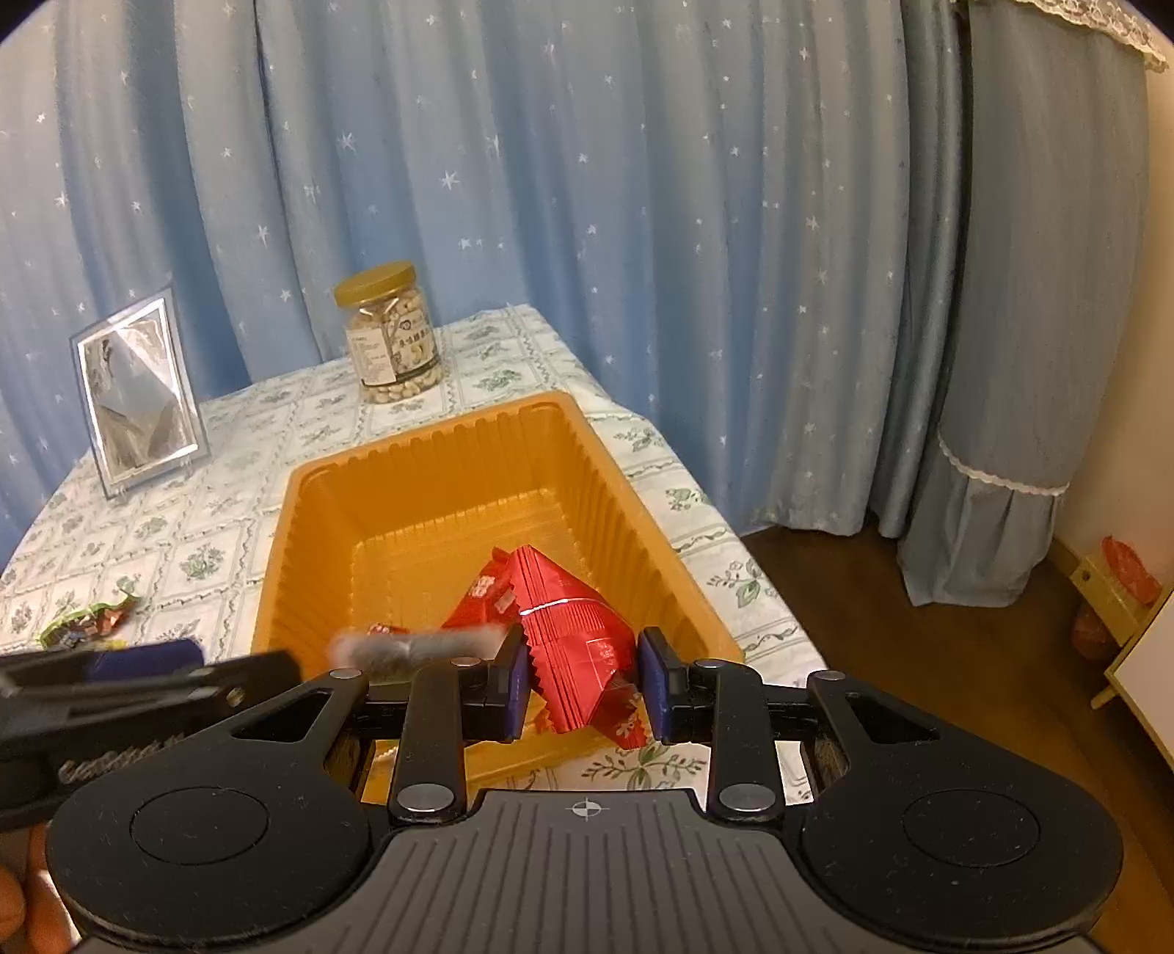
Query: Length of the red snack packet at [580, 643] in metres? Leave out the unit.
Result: 0.045
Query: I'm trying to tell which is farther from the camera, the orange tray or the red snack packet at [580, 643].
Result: orange tray
